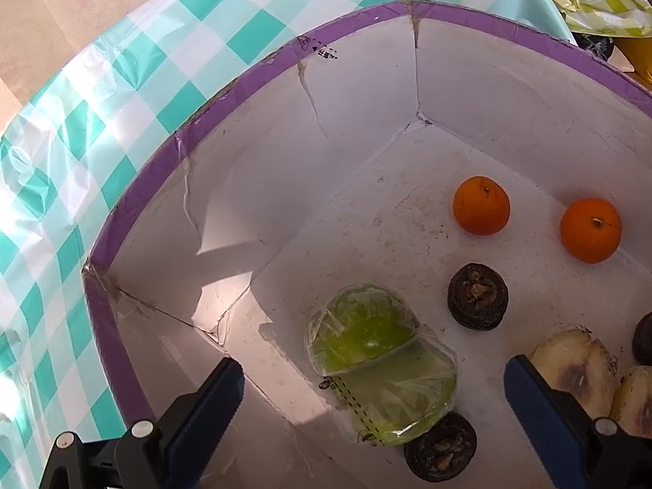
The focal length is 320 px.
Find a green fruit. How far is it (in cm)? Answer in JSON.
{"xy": [366, 322], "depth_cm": 14.3}
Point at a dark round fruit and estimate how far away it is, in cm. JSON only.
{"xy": [438, 454], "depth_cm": 14.1}
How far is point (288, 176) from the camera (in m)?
0.193
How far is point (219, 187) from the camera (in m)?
0.156
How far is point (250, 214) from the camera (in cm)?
18.5
